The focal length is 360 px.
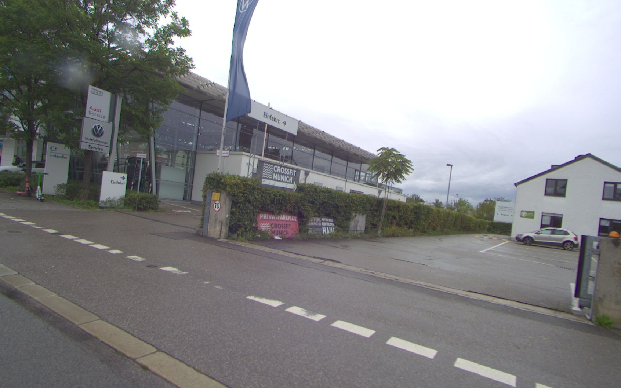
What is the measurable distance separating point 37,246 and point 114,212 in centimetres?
761

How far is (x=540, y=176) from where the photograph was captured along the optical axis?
30.9 metres

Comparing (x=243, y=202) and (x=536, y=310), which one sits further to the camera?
(x=243, y=202)

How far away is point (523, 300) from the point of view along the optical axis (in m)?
6.39

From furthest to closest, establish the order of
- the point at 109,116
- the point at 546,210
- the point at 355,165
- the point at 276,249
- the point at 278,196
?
1. the point at 355,165
2. the point at 546,210
3. the point at 109,116
4. the point at 278,196
5. the point at 276,249

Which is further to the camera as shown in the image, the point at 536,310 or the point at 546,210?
the point at 546,210

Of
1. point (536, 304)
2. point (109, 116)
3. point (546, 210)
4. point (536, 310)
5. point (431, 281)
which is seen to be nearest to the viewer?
point (536, 310)

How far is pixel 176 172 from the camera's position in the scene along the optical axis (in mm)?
23219

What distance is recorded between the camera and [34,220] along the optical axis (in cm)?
1022

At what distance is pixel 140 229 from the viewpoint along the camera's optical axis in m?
10.4

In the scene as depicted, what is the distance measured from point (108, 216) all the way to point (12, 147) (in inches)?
946

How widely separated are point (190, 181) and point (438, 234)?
60.5ft

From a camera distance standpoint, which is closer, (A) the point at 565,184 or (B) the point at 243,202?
(B) the point at 243,202

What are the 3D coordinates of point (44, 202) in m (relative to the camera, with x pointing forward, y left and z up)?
(14.76, 11.00, -0.33)

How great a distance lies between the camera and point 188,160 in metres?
24.6

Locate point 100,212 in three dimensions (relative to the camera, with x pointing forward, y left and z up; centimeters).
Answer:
(1361, 800, -68)

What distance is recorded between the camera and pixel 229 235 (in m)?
9.99

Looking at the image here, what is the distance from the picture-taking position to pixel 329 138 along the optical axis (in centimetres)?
3288

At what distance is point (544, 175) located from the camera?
101 feet

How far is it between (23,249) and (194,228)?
5.50 meters

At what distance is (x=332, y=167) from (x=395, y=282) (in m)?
40.4

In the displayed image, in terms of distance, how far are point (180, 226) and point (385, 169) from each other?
10204 mm

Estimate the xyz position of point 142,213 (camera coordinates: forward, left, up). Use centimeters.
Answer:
(1500, 701, -77)
